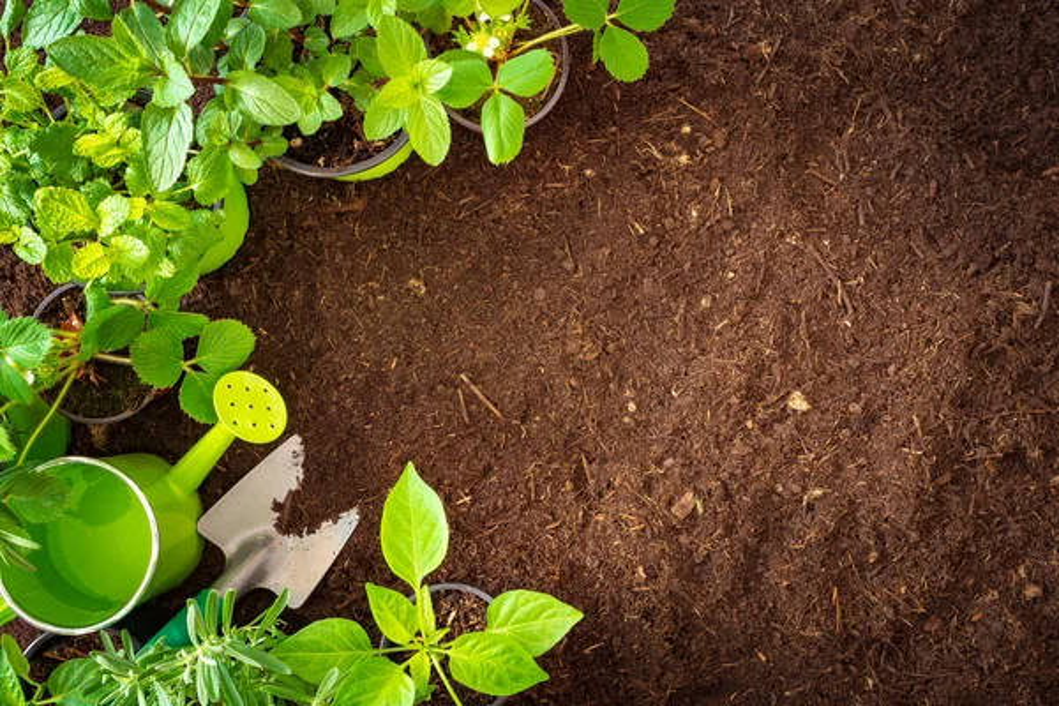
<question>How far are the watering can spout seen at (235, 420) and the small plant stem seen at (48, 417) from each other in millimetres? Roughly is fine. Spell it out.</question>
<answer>one hundred twenty-one millimetres</answer>
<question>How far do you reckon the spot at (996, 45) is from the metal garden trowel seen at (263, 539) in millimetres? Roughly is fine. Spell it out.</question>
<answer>six hundred fifteen millimetres</answer>
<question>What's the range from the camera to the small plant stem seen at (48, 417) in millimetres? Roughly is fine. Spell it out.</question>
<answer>nine hundred fifty-one millimetres</answer>
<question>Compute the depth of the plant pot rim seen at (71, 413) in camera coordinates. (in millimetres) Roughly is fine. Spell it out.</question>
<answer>one thousand twenty-one millimetres</answer>
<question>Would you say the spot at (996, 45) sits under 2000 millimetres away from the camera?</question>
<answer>yep</answer>
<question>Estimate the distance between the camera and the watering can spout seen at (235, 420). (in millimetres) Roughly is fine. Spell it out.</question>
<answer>nine hundred eighty-nine millimetres</answer>
